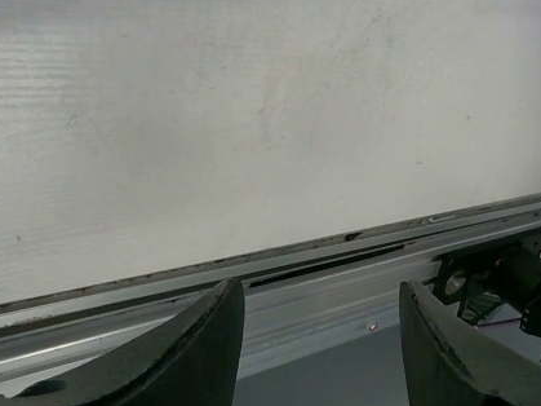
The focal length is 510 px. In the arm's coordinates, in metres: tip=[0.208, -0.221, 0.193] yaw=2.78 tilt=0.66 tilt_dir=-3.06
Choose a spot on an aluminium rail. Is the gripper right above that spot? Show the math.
Aluminium rail: at (319, 269)
Spot straight below the gripper: (144, 100)
Error right in the image: about 0.112 m
Error up in the image: about -0.178 m
Image right, in the arm's axes = (cos(yaw), sin(yaw)) = (cos(2.78), sin(2.78)) = (-0.935, 0.354)
Image up, in the arm's axes = (-sin(yaw), cos(yaw)) = (-0.354, -0.935)
Move = error right * image right + error up * image up = 0.112 * (-0.935, 0.354) + (-0.178) * (-0.354, -0.935) = (-0.042, 0.206) m
New position = tip + move = (0.208, -0.221) + (-0.042, 0.206) = (0.166, -0.015) m
Distance to move = sqrt((-0.042)^2 + 0.206^2) = 0.210 m
Lined up (within 0.02 m)? 0.210 >= 0.02, so no
